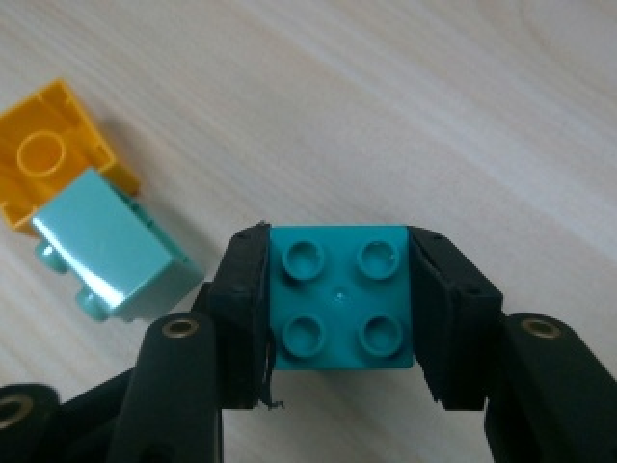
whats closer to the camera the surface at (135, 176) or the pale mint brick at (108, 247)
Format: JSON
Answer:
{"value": "pale mint brick at (108, 247)"}
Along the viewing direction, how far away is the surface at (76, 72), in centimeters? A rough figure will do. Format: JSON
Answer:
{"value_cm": 14}
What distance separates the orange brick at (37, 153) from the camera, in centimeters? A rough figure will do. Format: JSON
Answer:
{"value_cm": 11}
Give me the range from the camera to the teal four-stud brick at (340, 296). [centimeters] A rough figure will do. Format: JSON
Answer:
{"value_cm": 9}
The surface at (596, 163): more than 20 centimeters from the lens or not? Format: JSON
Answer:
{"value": false}
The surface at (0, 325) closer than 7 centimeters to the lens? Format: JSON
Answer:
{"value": false}
